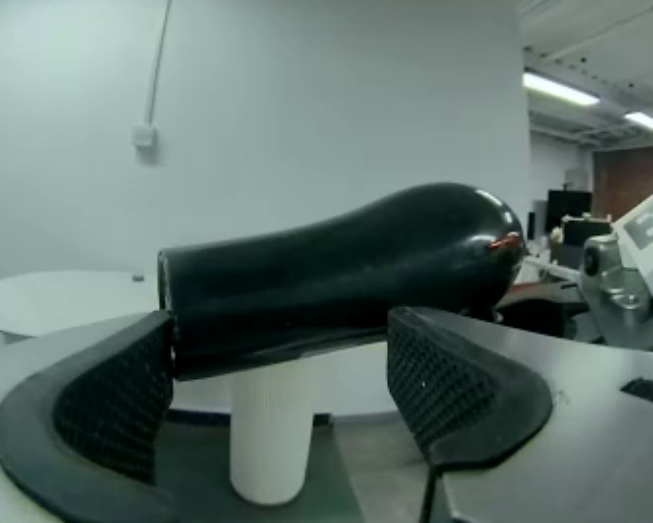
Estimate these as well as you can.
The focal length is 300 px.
> What's the camera-distance offset of the point at (539, 203) beyond the point at (294, 132)?
approx. 2.461 meters
> What is the depth value of the point at (465, 172)?
approx. 1.414 meters
> What's the distance between the point at (294, 132) and the point at (235, 207)?
approx. 0.408 meters
> What distance is there between the point at (415, 146) and the point at (465, 172)?
approx. 0.309 meters
> Find the distance between the point at (18, 227) and the camera.
approx. 0.970 meters
> distance the point at (18, 227) and the point at (26, 101)
approx. 0.612 meters
> I want to know how far the point at (26, 101) is from the camera.
approx. 0.824 meters
